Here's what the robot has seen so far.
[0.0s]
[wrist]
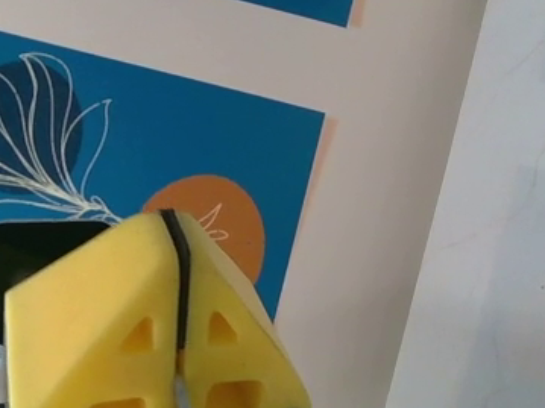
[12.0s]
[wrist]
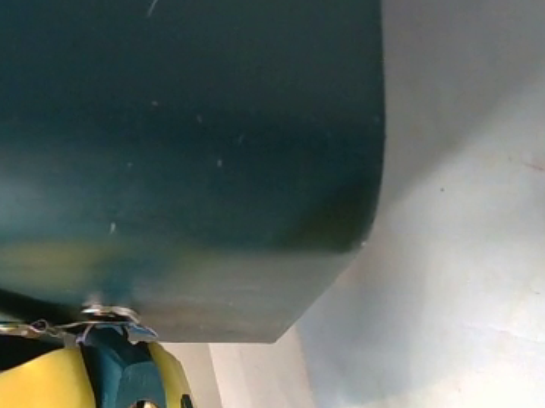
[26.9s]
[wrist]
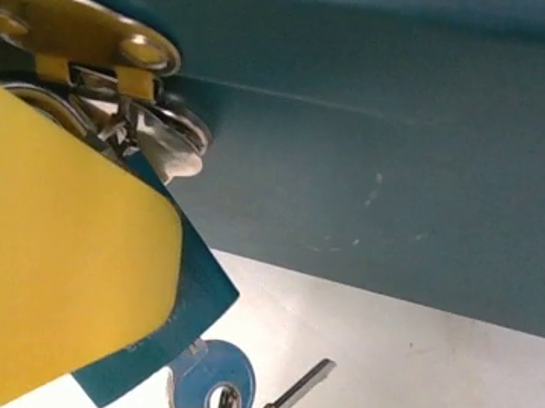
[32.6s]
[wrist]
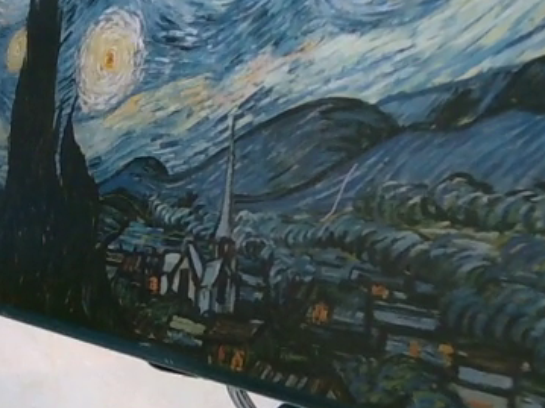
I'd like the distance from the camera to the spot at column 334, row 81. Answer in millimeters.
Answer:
96
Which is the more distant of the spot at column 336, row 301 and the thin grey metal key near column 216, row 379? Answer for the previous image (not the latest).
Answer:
spot at column 336, row 301
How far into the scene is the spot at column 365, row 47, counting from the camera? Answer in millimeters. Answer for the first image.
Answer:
762
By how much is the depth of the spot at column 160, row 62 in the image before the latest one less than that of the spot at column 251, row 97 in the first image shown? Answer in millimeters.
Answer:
671
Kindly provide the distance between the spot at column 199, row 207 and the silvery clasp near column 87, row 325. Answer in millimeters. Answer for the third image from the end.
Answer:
74
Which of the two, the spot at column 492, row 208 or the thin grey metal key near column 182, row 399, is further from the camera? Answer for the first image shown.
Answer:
spot at column 492, row 208
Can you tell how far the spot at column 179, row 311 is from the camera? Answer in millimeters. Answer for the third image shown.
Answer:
77
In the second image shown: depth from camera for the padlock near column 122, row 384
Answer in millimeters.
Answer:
112
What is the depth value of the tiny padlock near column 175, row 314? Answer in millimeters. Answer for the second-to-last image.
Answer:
77
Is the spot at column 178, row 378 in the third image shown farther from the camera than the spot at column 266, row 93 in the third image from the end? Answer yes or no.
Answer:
Yes.
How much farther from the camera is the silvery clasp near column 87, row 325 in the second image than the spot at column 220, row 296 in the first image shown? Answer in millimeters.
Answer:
32
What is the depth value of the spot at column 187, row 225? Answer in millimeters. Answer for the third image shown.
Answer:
78
